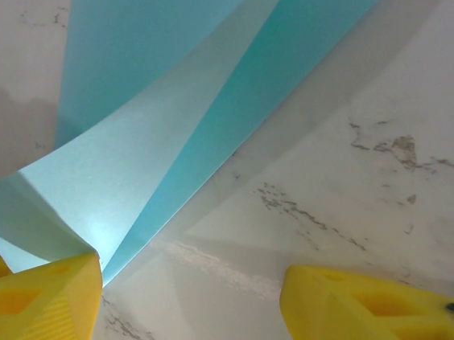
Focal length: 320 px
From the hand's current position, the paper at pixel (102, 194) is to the left.
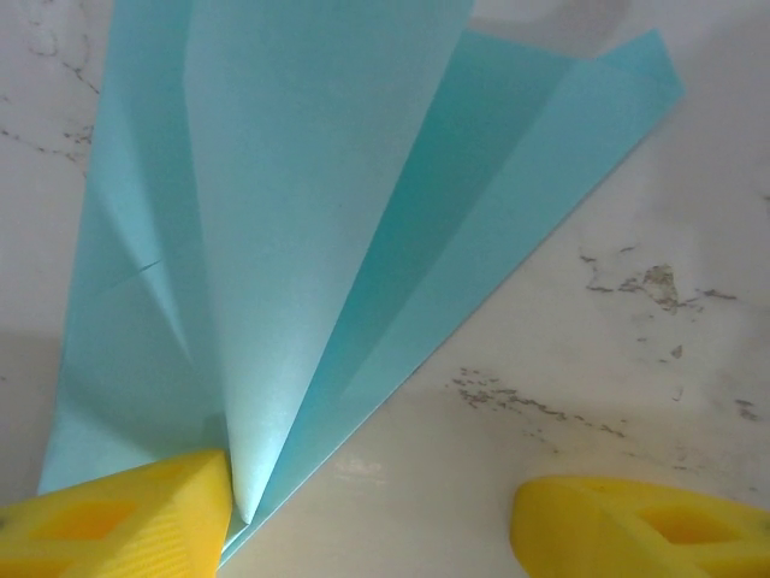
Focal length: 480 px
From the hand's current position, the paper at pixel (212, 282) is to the left.
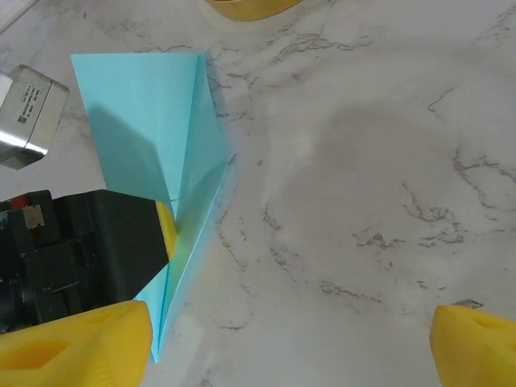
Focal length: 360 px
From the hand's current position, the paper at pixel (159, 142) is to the left.
